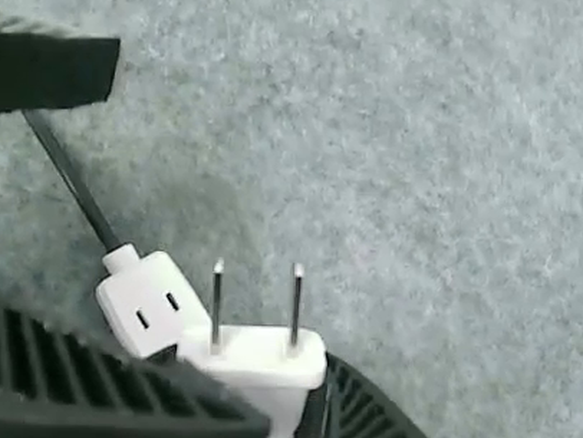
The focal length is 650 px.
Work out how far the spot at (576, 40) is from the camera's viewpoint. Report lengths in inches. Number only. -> 13.1
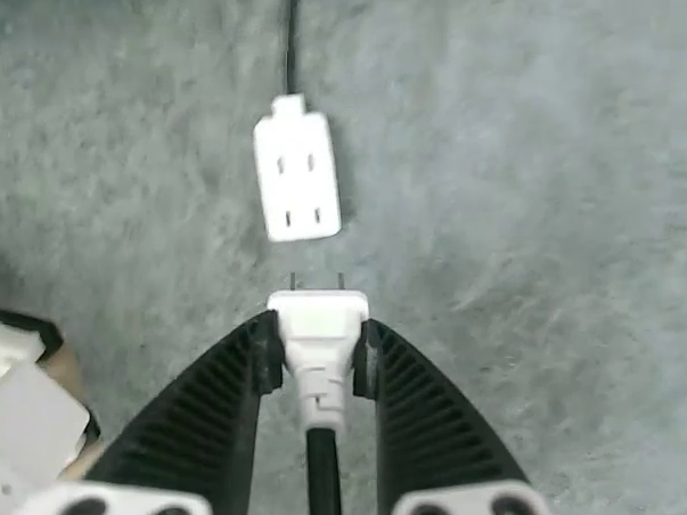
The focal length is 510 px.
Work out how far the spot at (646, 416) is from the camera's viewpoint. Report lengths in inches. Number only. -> 11.7
